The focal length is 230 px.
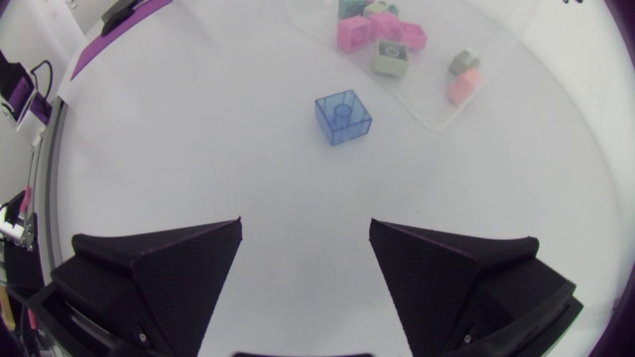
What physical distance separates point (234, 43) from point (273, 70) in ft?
0.282

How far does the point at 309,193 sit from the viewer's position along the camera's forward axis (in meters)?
0.155

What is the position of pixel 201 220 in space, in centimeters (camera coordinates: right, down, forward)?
(-7.7, 3.9, 14.8)

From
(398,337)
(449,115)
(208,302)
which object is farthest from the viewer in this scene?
(449,115)

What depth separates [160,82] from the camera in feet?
0.716

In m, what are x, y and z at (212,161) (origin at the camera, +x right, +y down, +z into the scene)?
(-0.076, -0.005, 0.168)

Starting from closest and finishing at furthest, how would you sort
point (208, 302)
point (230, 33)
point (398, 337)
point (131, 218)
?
1. point (208, 302)
2. point (398, 337)
3. point (131, 218)
4. point (230, 33)

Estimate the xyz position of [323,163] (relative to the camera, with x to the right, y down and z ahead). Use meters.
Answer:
(0.011, -0.003, 0.164)

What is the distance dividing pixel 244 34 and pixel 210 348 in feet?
1.077

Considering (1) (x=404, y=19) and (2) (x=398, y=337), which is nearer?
(2) (x=398, y=337)

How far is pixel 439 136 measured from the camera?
17.0cm

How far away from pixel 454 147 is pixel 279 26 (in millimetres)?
248

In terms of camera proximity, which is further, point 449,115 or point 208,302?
point 449,115

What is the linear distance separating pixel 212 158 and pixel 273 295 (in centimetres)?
11.2

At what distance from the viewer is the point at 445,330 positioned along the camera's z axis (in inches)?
1.68

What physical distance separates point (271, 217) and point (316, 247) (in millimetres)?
36

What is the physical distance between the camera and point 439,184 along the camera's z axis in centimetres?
15.2

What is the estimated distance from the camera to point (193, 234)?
0.065m

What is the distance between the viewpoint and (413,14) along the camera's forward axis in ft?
0.888

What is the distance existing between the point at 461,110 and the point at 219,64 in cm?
26.1

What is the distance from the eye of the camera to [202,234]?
68 millimetres

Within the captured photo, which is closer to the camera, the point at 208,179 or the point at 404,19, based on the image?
the point at 208,179

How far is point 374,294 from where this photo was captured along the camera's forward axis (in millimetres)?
123
